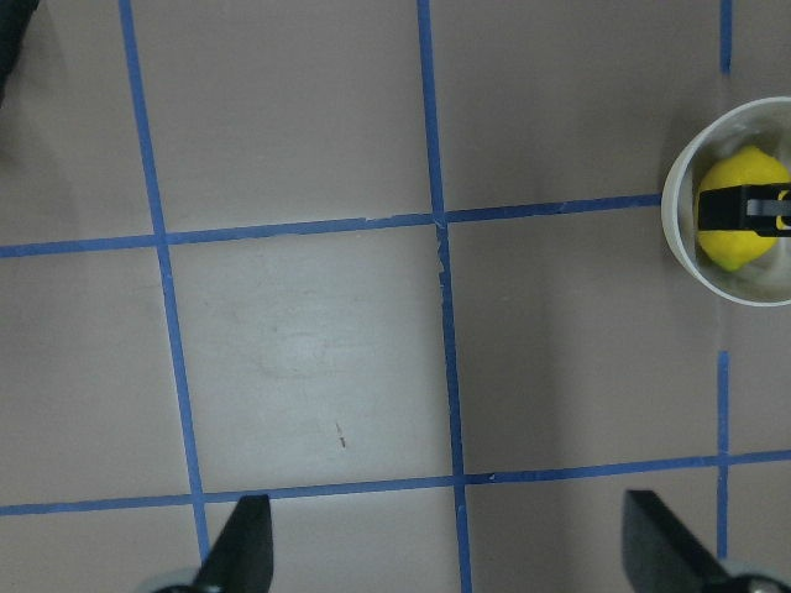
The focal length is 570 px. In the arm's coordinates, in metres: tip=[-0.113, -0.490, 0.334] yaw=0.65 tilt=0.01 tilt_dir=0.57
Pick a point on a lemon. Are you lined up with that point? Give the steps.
Lemon: at (732, 250)
Spot straight below the gripper: (412, 319)
Offset right in the image: about 0.244 m
Offset up in the image: about 0.057 m
Image right, in the arm's axes = (cos(yaw), sin(yaw)) = (cos(0.65), sin(0.65)) = (0.796, 0.605)
Image up, in the arm's axes = (-sin(yaw), cos(yaw)) = (-0.605, 0.796)
Move = offset right * image right + offset up * image up = 0.244 * (0.796, 0.605) + 0.057 * (-0.605, 0.796) = (0.160, 0.193) m
Target = tip + move = (-0.113, -0.490) + (0.160, 0.193) = (0.047, -0.297) m
Length of the move = sqrt(0.160^2 + 0.193^2) = 0.251 m
Lined up (within 0.02 m)? 0.251 >= 0.02, so no
